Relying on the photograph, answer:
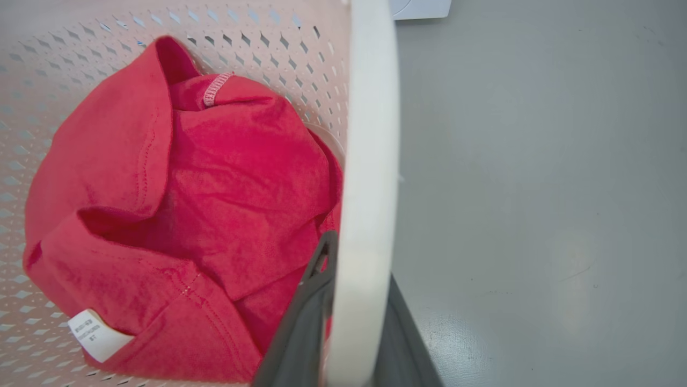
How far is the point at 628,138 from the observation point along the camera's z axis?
32.4 centimetres

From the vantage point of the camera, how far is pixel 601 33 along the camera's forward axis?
368 mm

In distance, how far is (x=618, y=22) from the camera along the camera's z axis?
1.205 feet

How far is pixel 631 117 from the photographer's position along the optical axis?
33.1 centimetres
